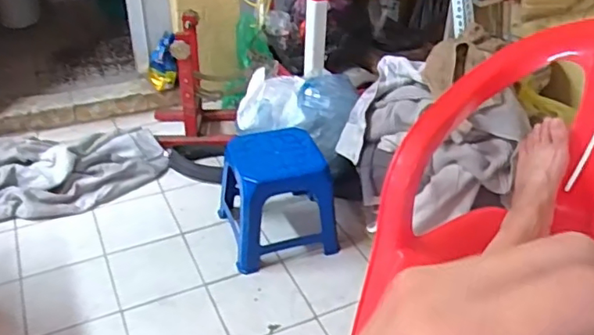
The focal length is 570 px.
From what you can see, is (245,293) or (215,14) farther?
(215,14)

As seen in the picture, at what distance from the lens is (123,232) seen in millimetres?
1425

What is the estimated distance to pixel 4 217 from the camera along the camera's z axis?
4.641ft

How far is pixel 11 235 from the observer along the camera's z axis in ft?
4.512

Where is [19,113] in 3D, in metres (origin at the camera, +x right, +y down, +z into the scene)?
(-0.813, -0.159, 1.671)

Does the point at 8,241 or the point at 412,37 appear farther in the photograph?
the point at 412,37

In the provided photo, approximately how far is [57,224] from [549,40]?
1.174m

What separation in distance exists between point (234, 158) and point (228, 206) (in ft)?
0.514

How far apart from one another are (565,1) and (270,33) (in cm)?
81.3

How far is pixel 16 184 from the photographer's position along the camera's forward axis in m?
1.475

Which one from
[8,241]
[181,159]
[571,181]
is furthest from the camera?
[181,159]

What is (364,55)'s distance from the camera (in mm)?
1761

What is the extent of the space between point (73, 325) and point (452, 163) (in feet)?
2.910

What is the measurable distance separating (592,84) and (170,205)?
103.7cm

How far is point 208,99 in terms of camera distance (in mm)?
1819

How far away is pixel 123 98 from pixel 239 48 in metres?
0.398

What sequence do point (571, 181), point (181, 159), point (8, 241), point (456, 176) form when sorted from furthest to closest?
point (181, 159) > point (8, 241) > point (456, 176) > point (571, 181)

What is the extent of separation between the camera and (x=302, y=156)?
1.373 metres

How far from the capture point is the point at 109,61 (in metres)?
1.986

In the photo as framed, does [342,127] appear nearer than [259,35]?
Yes

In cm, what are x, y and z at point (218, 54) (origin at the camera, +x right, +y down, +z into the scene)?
(-24.6, -35.3, 178.2)

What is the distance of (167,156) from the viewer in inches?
65.09

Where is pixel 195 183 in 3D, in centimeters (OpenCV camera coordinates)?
(-28.9, 4.6, 162.5)
